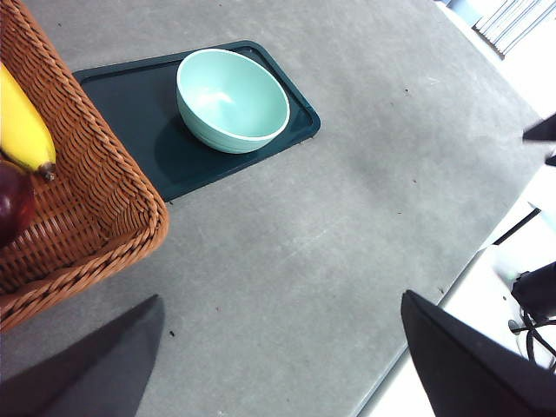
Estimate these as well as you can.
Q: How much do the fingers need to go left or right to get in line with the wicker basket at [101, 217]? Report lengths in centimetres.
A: Should be 15.4 centimetres left.
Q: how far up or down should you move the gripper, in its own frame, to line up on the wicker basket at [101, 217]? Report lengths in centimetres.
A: Move the gripper 5.1 centimetres down.
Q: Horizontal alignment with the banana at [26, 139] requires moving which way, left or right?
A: The banana at [26, 139]? left.
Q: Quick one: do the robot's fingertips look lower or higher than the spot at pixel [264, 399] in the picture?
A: The robot's fingertips are higher in the picture.
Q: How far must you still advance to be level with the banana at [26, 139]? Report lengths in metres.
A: That'd be 0.190 metres.
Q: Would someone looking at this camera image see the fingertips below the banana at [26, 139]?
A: Yes.
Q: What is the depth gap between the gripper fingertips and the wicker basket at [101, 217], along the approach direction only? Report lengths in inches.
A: 8.0 inches in the pointing direction.
